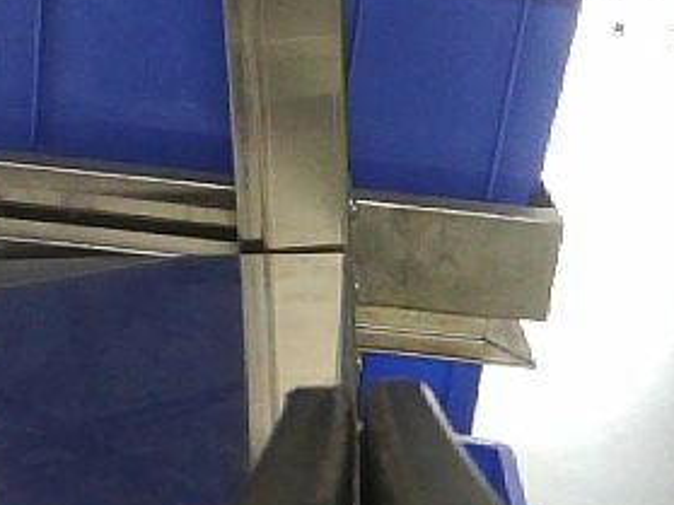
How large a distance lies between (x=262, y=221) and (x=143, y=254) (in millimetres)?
72

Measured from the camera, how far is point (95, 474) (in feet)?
1.517

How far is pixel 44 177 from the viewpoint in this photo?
71.0 cm

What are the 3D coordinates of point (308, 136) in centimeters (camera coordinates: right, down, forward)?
(-1.6, -6.3, 64.6)

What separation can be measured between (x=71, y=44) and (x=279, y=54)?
16.3 centimetres

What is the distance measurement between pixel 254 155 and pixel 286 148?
0.018 meters

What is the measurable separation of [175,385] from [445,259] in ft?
0.829

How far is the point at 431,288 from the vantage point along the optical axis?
740 millimetres

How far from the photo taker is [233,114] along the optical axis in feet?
2.131

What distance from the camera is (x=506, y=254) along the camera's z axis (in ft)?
2.393

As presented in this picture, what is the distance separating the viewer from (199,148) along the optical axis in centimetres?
74.6

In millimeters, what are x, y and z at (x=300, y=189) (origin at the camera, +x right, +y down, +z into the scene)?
(-20, -35, 659)

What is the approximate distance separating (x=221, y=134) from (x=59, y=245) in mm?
127

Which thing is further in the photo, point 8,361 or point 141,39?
point 141,39

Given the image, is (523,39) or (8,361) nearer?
(8,361)

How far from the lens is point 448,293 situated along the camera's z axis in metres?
0.741

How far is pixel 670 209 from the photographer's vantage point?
10.724 feet

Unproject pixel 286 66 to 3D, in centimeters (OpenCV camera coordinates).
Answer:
(-2.7, -9.9, 63.1)

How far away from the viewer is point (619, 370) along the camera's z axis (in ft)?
8.083

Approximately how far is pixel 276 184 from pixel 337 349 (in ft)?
0.442
